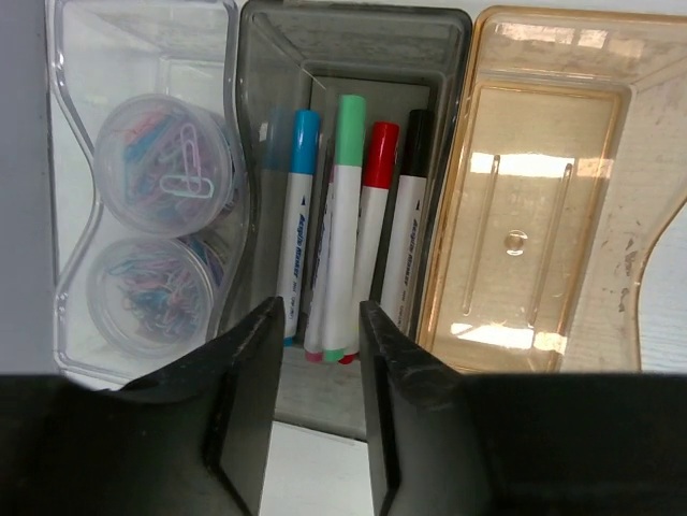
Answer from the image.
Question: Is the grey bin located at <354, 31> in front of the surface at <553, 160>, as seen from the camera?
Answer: Yes

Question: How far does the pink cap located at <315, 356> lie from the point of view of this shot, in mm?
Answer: About 221 mm

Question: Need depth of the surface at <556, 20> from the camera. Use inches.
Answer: About 5.1 in

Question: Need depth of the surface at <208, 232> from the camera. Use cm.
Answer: About 18.9 cm

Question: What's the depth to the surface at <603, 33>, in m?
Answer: About 0.133 m

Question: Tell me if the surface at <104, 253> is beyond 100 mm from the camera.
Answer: Yes

